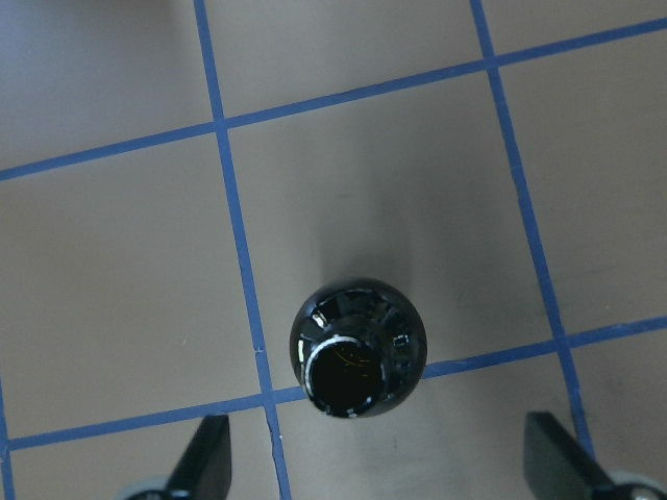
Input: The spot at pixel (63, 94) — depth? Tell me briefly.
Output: 0.438 metres from the camera.
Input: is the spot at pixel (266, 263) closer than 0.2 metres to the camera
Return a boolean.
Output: false
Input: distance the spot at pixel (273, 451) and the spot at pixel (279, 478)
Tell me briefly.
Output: Around 0.022 metres, point to point.
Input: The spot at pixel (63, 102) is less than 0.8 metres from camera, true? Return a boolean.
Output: true
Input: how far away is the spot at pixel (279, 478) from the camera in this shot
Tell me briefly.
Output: Somewhere near 0.393 metres.
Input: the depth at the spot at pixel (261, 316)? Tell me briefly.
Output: 0.406 metres or so.
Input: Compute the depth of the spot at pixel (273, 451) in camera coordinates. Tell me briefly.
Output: Approximately 0.395 metres.
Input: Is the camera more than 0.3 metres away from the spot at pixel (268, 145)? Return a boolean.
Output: true
